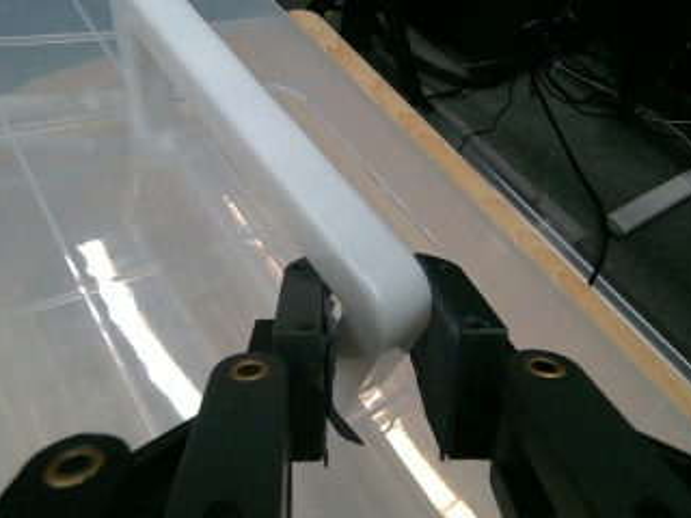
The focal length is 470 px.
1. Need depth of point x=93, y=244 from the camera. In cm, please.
approximately 26.5 centimeters
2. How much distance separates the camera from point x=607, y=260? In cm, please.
approximately 125.7 centimeters
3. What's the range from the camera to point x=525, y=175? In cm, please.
approximately 139.1 centimeters
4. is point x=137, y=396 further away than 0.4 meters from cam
no
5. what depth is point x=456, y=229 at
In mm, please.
approximately 349 millimeters
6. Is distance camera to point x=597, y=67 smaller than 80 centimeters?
no
